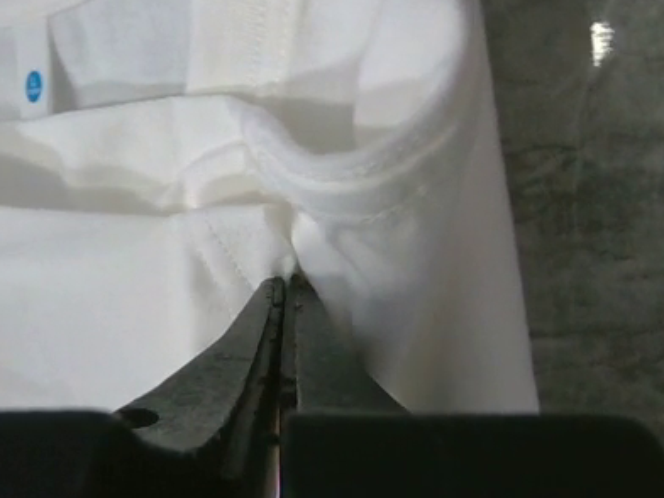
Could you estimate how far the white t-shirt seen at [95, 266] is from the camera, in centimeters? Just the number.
17.7
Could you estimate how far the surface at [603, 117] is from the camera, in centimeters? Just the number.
10.9
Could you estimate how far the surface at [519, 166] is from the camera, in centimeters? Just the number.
11.9
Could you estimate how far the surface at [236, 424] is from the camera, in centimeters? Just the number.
7.5
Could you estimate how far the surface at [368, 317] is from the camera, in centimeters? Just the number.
12.9
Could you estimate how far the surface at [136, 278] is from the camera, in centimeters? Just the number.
17.1
